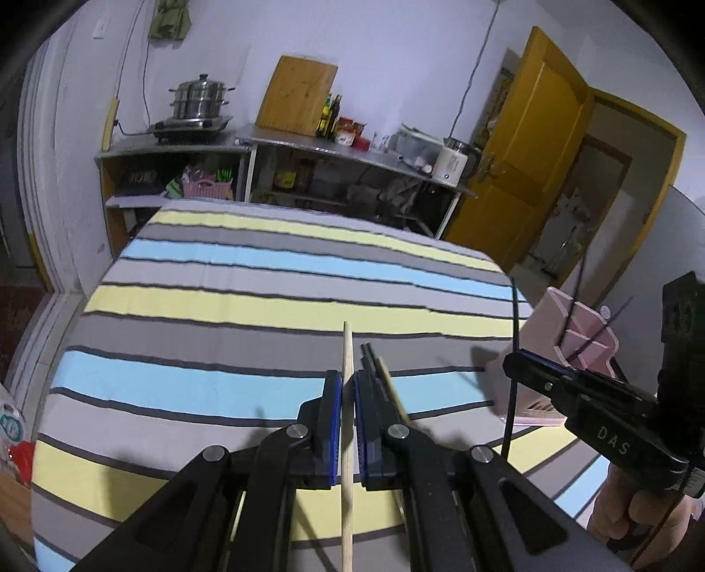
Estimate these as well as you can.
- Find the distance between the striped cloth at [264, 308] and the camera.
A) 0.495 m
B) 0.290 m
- B
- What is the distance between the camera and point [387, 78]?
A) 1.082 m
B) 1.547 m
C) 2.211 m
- A
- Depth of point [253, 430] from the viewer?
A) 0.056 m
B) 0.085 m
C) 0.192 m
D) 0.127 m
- C
